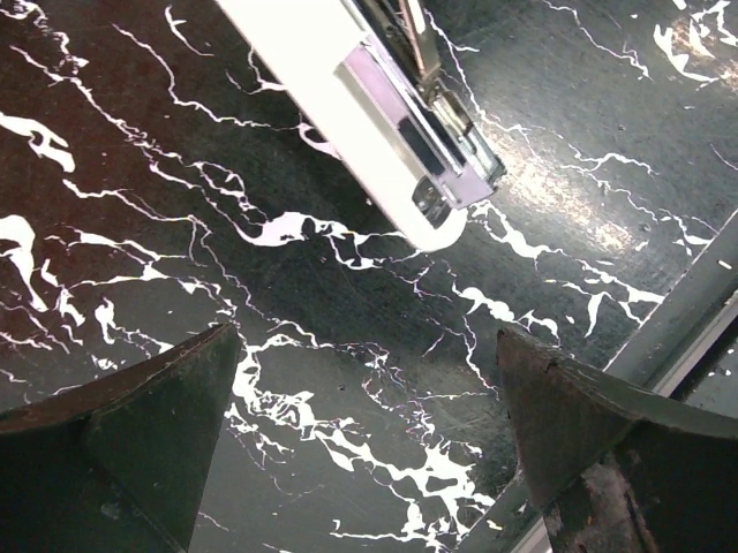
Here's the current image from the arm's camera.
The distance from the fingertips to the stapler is 0.083 m.
